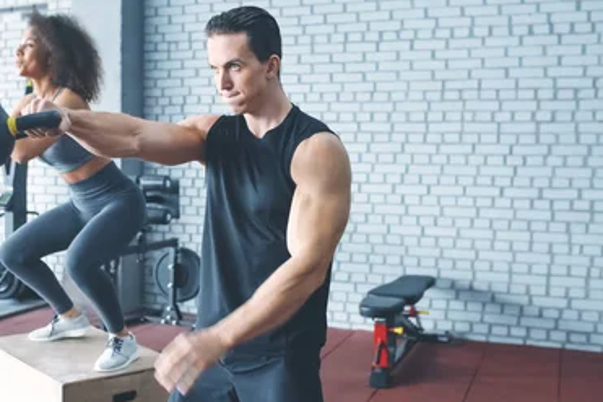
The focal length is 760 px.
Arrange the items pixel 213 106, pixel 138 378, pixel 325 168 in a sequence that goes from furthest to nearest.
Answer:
1. pixel 213 106
2. pixel 138 378
3. pixel 325 168

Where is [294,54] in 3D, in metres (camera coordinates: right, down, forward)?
(-0.05, -1.01, 5.25)

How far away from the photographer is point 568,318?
16.1ft

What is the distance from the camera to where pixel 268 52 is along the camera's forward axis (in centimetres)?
172

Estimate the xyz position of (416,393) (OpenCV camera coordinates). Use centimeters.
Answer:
(59, 99, 398)

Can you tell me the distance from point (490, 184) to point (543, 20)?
1065 millimetres

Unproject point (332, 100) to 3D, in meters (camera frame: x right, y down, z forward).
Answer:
(0.21, -0.69, 5.21)

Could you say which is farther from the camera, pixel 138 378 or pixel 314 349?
pixel 138 378

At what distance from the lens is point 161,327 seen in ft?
16.9

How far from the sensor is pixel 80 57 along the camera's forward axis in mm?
2985

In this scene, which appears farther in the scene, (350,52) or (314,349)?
(350,52)

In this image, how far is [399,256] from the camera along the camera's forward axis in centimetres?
515

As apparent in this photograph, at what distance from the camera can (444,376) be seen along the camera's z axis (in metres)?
4.27

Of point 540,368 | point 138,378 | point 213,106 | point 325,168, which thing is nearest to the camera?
point 325,168

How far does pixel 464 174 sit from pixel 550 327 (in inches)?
43.0

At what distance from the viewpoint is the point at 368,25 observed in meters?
5.10

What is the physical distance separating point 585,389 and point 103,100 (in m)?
3.58

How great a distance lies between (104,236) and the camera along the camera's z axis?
282 centimetres

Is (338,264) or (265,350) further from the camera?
(338,264)

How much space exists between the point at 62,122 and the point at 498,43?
380 cm

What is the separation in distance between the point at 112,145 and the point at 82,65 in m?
1.36

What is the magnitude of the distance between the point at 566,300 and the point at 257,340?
3.61 m

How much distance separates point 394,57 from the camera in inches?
200
